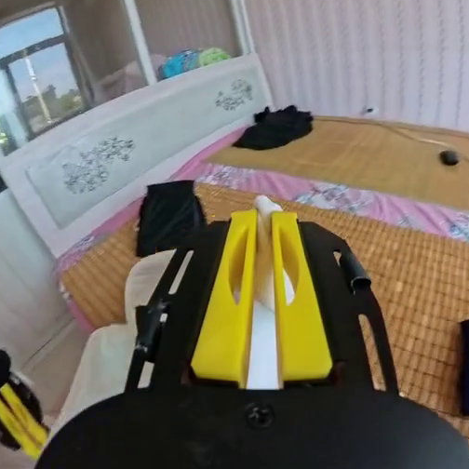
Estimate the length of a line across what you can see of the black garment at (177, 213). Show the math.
Actual size ~ 23.1 cm
Edges: (139, 223), (201, 207)
Size in the image = sqrt((201 - 139)**2 + (223 - 207)**2) = 64 px
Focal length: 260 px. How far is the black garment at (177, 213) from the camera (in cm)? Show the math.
Distance from the camera = focal length * actual size / size in the image = 260 * 23.1 / 64 = 93.8 cm
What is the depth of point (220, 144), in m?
1.460
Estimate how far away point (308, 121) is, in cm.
146.8
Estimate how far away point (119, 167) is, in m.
1.083
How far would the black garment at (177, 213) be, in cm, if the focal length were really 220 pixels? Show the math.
Distance from the camera = focal length * actual size / size in the image = 220 * 23.1 / 64 = 79.4 cm
